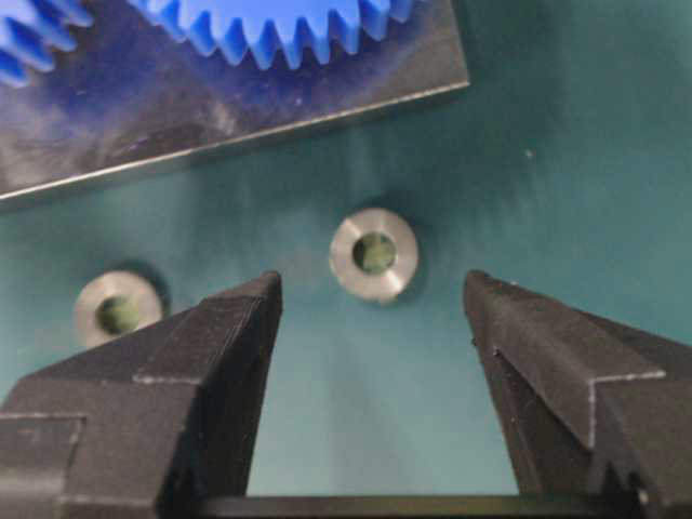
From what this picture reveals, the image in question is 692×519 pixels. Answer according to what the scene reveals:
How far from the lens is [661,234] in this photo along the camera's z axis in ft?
0.638

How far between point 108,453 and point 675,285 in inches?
6.56

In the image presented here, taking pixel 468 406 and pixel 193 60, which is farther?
pixel 468 406

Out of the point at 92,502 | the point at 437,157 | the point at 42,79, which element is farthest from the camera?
the point at 437,157

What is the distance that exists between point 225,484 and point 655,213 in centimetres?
14.1

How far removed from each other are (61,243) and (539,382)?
136mm

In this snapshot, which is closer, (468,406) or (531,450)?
(531,450)

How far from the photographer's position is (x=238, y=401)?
0.427 ft

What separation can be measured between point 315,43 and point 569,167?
0.295 feet

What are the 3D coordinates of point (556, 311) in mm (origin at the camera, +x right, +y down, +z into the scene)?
(37, 7, 120)

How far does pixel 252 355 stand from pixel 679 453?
0.085 meters

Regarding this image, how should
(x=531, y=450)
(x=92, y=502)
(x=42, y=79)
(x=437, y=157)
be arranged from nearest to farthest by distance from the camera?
(x=92, y=502) → (x=531, y=450) → (x=42, y=79) → (x=437, y=157)

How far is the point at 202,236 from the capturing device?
19.4 centimetres

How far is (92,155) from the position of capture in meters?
0.171

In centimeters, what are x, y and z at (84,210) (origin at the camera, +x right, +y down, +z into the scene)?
(-7.1, -1.6, 19.3)

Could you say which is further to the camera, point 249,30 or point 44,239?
point 44,239

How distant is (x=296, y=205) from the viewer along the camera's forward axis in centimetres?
19.4

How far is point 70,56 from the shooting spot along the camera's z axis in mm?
170

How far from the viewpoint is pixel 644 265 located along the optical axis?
19.5 centimetres

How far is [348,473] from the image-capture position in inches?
7.73

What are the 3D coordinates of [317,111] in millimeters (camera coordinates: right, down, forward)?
(-6, -39, 172)

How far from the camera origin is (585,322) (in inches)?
4.46
